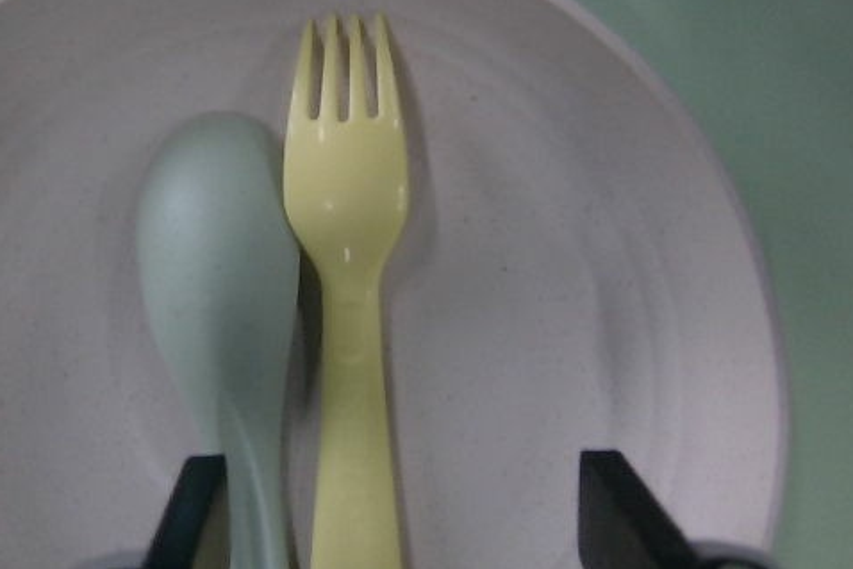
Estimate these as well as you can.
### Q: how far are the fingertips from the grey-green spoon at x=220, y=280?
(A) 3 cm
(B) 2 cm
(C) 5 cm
C

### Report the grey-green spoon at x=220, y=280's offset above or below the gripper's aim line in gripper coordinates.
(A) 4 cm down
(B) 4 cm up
B

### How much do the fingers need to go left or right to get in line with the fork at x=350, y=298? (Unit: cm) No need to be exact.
1 cm left

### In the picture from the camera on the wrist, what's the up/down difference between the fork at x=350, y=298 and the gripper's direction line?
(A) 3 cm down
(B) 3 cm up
B

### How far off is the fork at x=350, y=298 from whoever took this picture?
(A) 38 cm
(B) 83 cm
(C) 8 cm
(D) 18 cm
D

